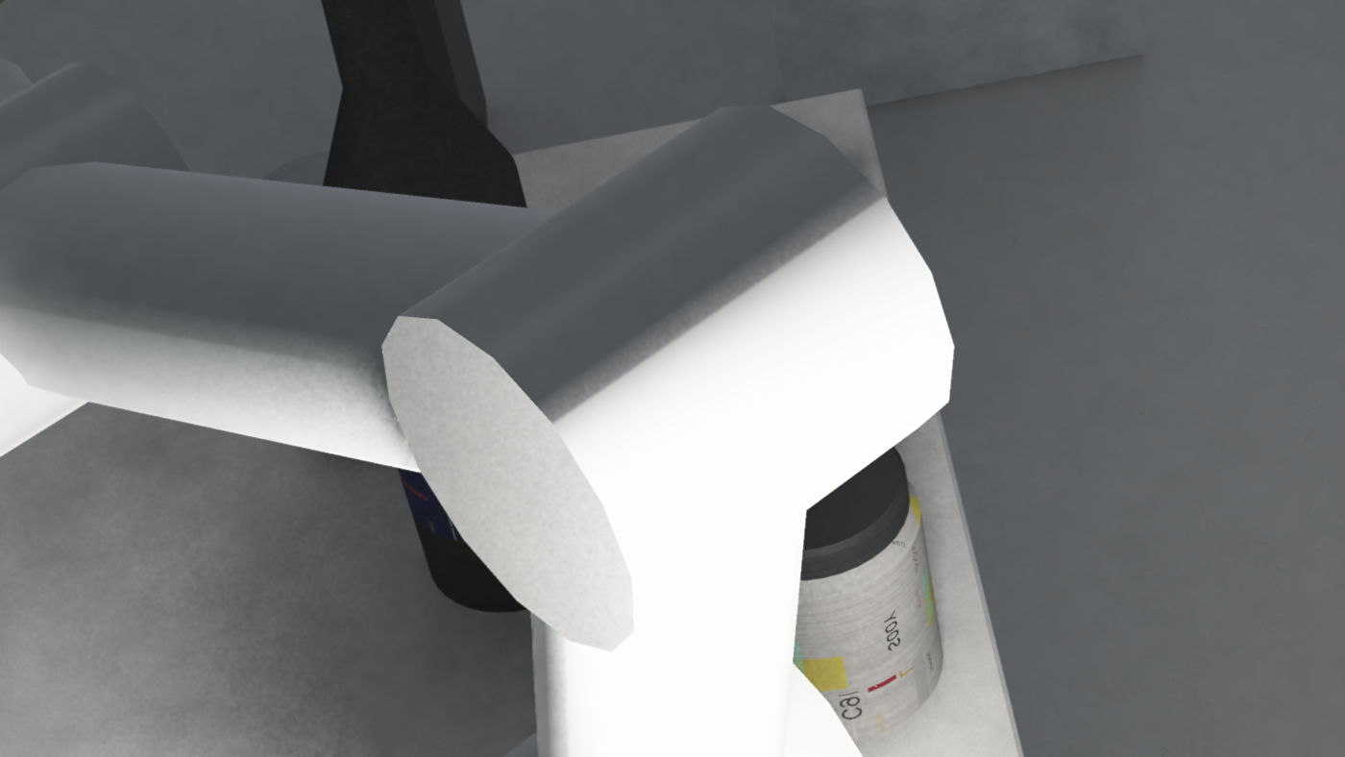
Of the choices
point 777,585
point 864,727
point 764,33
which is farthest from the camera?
point 764,33

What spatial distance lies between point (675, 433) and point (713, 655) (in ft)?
0.353

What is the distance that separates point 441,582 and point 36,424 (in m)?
0.321

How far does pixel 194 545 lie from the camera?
122.7 centimetres

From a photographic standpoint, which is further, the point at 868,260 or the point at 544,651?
the point at 544,651

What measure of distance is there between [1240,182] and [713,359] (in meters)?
2.218

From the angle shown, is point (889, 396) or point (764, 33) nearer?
point (889, 396)

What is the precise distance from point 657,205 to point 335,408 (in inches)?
4.57

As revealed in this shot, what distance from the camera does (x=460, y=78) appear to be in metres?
2.866

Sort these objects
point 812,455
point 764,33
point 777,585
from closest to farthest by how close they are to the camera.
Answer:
1. point 812,455
2. point 777,585
3. point 764,33

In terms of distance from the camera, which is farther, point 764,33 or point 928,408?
point 764,33

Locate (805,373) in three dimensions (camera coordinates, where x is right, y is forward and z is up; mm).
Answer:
(30, 651, 1)

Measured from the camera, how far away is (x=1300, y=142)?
281.5 cm

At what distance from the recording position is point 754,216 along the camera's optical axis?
65.7cm

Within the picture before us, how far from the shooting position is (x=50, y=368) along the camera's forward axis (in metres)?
0.829

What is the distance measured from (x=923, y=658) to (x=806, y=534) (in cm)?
8.2

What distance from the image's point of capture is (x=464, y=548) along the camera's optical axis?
114.3 centimetres

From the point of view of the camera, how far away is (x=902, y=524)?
103.3 cm

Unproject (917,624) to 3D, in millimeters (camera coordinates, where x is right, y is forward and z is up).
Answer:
(90, 1057, -90)

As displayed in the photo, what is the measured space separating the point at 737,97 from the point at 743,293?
2403mm

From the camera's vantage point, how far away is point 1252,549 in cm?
241.3

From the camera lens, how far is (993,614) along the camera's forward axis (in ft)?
7.894

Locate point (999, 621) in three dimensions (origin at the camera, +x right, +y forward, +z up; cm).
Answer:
(27.2, 239.9, -20.2)
